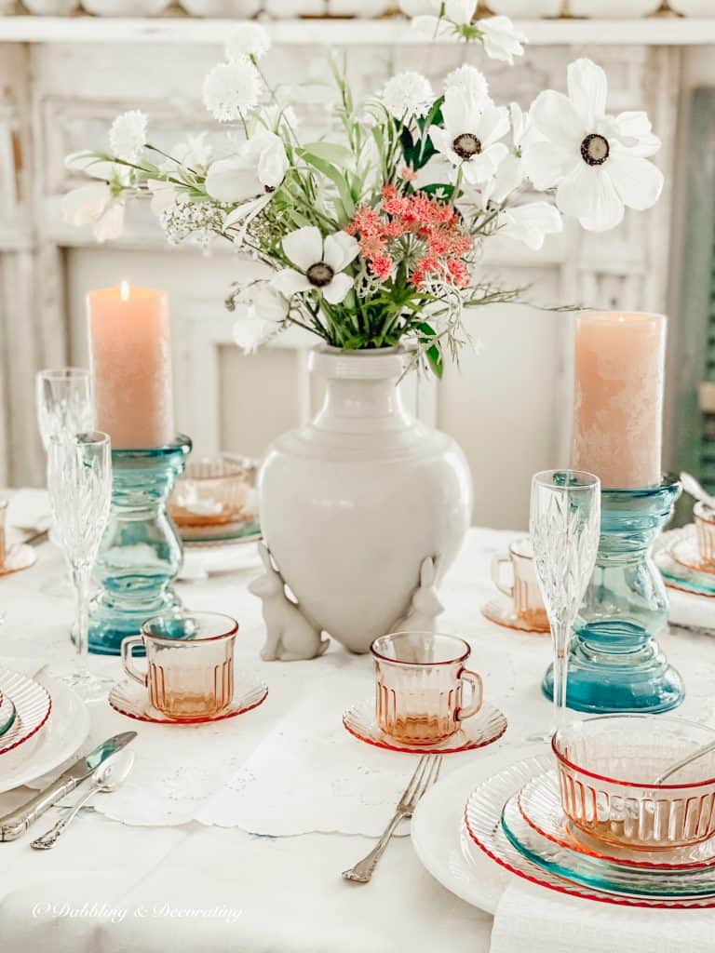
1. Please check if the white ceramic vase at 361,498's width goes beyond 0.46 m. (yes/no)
no
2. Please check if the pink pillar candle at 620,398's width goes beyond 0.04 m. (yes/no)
yes
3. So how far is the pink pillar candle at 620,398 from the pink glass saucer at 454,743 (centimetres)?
34.3 cm
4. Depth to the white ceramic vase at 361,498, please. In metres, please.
1.770 m
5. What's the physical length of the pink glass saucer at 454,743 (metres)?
0.131 m
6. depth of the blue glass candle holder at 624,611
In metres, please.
1.751 m
